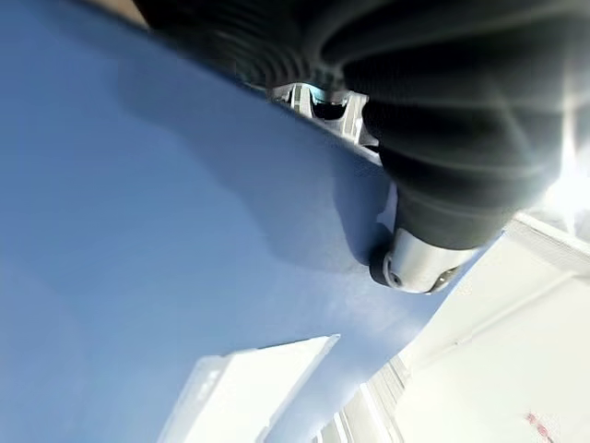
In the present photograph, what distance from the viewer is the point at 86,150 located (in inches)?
2.45

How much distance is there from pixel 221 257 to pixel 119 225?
0.03m

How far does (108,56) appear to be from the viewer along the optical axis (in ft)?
0.18

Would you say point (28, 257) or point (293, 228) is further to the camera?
point (293, 228)

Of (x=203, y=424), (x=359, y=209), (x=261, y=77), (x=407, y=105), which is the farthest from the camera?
(x=203, y=424)

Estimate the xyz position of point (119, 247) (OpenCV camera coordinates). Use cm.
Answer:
(-4.7, 0.3, 7.5)

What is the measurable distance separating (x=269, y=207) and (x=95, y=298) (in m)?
0.06

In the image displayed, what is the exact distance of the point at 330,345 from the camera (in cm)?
15.7

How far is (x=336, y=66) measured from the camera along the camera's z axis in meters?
0.07

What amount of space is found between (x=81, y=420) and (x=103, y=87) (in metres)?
0.11

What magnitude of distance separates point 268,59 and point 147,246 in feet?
0.20

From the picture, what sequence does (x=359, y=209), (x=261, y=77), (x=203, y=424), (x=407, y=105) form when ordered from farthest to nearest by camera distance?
(x=203, y=424), (x=359, y=209), (x=261, y=77), (x=407, y=105)

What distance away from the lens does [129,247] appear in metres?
0.08

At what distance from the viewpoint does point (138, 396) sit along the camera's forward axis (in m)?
0.11

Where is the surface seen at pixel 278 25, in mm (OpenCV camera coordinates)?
(-5, -48, 66)

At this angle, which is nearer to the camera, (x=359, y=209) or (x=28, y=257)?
(x=28, y=257)

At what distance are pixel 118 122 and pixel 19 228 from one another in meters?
0.03

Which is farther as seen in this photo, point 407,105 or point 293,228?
point 293,228

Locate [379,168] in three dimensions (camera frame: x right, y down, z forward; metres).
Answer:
(0.027, -0.023, 0.098)

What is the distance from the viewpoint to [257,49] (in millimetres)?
74

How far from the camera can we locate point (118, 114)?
0.06 metres

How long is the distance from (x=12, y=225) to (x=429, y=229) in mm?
101

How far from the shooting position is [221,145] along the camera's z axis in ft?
0.25
